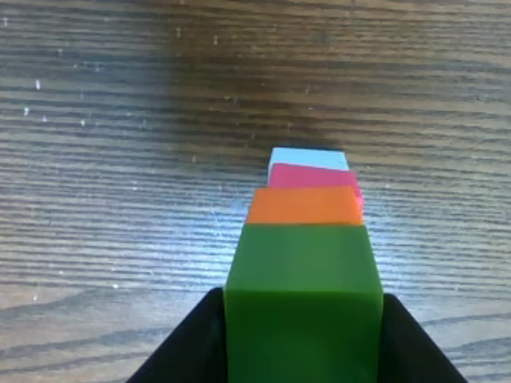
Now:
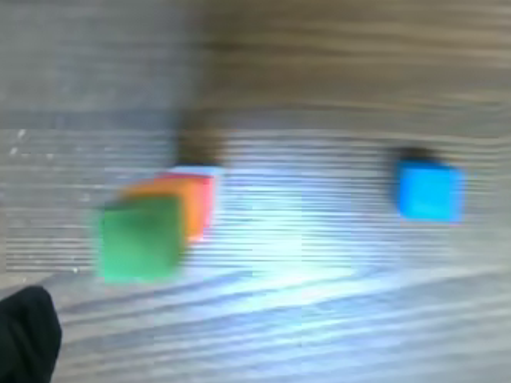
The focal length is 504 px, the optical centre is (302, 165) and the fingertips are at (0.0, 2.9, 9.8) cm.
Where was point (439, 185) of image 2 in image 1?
out of view
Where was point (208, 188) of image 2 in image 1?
[350, 182]
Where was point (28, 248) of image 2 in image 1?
[47, 253]
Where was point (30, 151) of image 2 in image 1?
[48, 114]
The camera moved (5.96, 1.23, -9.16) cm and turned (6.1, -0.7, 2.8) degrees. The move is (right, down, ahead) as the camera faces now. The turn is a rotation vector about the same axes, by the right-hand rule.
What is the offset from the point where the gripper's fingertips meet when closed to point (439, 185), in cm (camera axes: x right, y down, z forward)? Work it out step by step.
Match in image 1: out of view, so can't triangulate
Depth by eye ≈ 24.1 cm
Right of the camera = (x - centre x) * depth / focal length = (439 - 302) * 24.1 / 504 = 6.6 cm
Down from the camera = (y - centre y) * depth / focal length = (185 - 165) * 24.1 / 504 = 1.0 cm
Offset = (right, down, depth) - fingertips = (6.6, 1.0, 24.1) - (0.0, 2.9, 9.8) = (6.6, -1.9, 14.3) cm
Between the fingers? no
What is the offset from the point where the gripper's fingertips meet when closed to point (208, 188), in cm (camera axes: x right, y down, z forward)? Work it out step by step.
Match in image 1: (350, 182)
Lens distortion: small
Corrected for the turn = (350, 182) rotated by (-6.1, 0.7, -2.8) degrees = (359, 234)
Disparity in x = 359 - 208 = 151 px
Pixels from centre = 359 - 302 = 57 px
Depth = (focal length * move right - pixels from centre * move ahead) / disparity = (504 * 5.96 - 57 * (-9.16)) / 151 = (3003.84 - (-522.12)) / 151 = 3525.96 / 151 = 23.4 cm
Right of the camera = (x - centre x) * depth / focal length = (208 - 302) * 23.4 / 504 = -4.4 cm
Down from the camera = (y - centre y) * depth / focal length = (188 - 165) * 23.4 / 504 = 1.1 cm
Offset = (right, down, depth) - fingertips = (-4.4, 1.1, 23.4) - (0.0, 2.9, 9.8) = (-4.4, -1.8, 13.6) cm
Between the fingers? no
